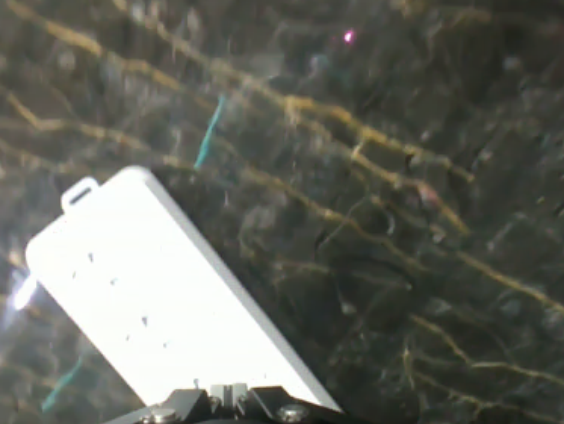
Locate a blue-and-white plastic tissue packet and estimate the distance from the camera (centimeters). no blue-and-white plastic tissue packet in this image
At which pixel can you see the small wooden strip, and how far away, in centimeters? not found
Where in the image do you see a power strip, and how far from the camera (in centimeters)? (154, 294), 33.2 centimetres
